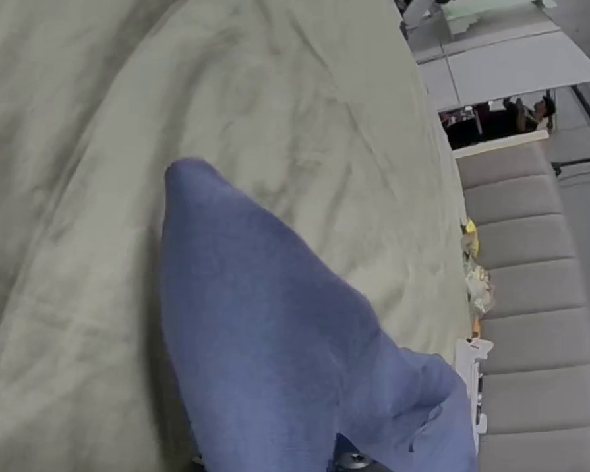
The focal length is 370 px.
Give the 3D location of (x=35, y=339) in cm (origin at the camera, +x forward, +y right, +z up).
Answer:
(8.0, -6.8, -2.6)

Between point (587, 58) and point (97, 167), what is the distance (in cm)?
350.8

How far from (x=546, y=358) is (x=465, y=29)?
3557 millimetres

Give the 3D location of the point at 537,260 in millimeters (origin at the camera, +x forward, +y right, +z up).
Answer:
(946, 703, -54)

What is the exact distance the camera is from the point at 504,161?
1.17m

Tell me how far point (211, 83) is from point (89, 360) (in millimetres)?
135

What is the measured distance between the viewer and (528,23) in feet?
9.52

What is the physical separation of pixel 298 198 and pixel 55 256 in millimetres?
149

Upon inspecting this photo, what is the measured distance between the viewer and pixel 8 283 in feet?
0.25

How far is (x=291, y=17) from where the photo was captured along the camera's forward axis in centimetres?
27.2

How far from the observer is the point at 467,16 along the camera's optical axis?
3.09 meters

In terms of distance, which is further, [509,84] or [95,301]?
[509,84]

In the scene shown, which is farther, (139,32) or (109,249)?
(139,32)

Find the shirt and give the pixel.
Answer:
[254,329]

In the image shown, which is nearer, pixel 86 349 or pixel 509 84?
pixel 86 349

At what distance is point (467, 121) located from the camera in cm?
391.4

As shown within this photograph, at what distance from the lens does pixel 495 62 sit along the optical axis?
2763 mm

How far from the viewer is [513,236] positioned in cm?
102.4
